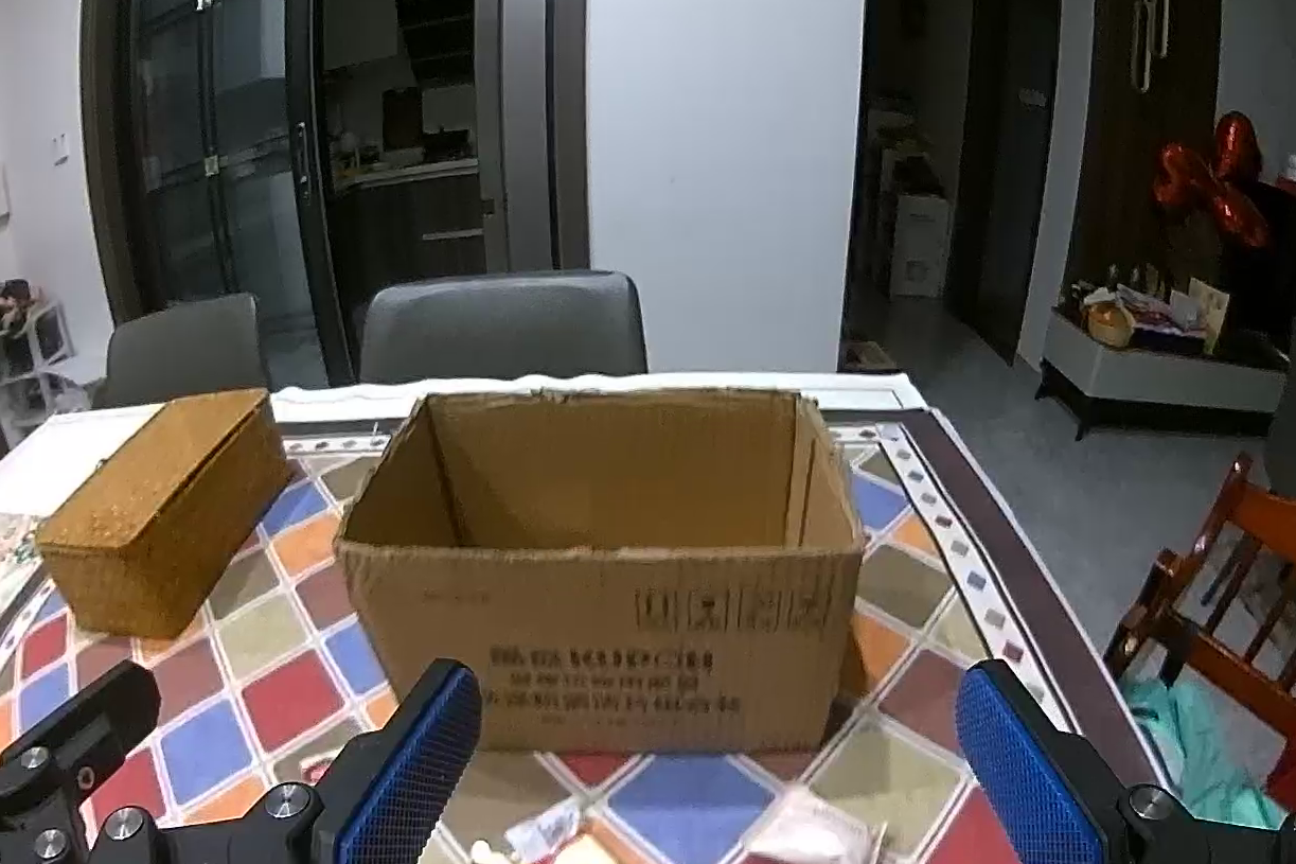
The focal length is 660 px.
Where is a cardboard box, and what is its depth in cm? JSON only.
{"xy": [641, 568], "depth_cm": 25.3}
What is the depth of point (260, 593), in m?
0.42
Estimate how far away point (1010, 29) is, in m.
2.34
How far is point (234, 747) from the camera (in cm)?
30.1
